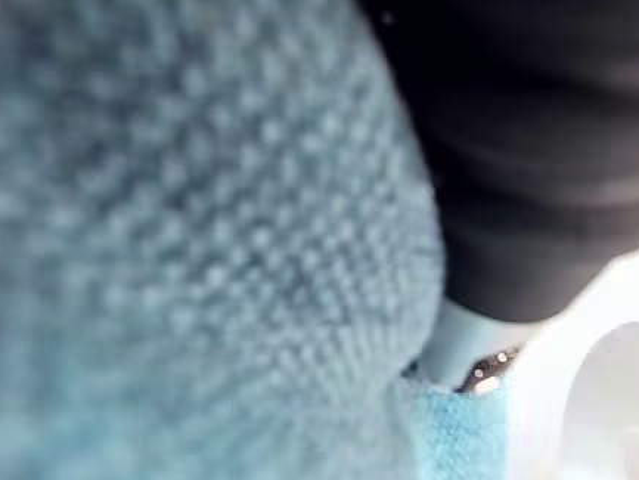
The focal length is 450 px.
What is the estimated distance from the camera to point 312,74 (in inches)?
1.95

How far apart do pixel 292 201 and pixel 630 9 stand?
0.043 metres

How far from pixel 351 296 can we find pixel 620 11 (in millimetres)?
49

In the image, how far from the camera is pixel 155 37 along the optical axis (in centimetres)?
4.3

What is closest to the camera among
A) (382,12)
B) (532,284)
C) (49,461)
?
(49,461)

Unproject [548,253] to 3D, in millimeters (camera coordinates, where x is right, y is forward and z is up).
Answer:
(41, 79, -2)

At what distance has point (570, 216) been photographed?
0.241 ft

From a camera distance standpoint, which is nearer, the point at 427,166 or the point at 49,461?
the point at 49,461

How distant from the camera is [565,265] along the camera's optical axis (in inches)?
3.30

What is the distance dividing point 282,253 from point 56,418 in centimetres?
2.9

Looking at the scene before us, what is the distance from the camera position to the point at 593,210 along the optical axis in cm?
7.2

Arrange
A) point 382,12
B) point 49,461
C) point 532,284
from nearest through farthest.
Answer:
point 49,461
point 382,12
point 532,284

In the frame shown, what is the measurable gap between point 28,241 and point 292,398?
0.125 ft

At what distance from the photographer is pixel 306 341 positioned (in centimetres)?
6.3

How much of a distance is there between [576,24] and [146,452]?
79 millimetres

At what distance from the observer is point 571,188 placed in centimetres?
6.7

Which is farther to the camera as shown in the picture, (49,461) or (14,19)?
(14,19)

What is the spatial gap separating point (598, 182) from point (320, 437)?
0.068 m

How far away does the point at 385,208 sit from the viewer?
0.062 meters

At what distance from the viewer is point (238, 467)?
0.246ft

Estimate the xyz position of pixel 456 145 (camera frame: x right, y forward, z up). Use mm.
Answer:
(19, 62, 13)

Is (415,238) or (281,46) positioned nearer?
(281,46)

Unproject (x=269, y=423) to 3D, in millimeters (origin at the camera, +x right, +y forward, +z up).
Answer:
(-7, 65, -27)
